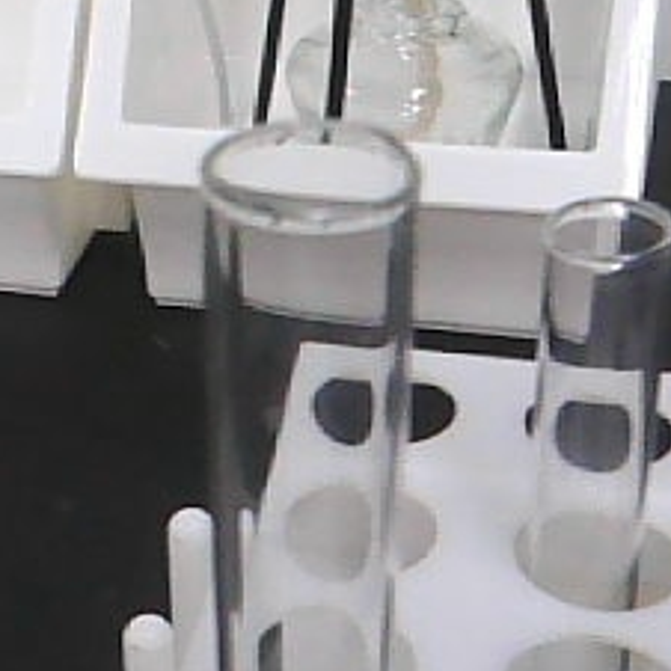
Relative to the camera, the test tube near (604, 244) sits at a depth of 7in.
